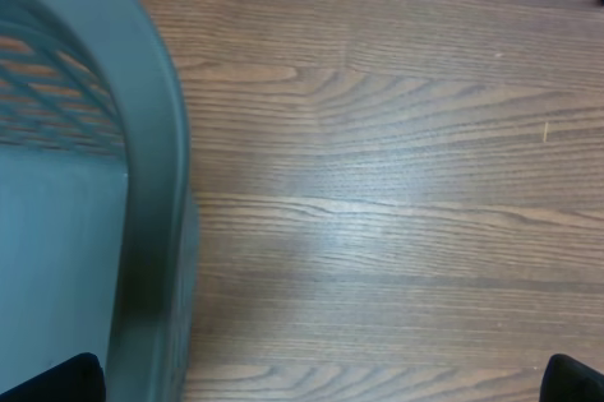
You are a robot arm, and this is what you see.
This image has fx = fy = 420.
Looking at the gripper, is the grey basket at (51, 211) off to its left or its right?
Left!

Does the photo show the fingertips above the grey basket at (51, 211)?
No.

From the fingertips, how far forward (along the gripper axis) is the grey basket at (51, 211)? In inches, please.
I'd say 10.2 in.

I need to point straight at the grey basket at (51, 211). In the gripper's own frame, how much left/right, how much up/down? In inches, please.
You'd move 9.1 in left and 2.8 in down.

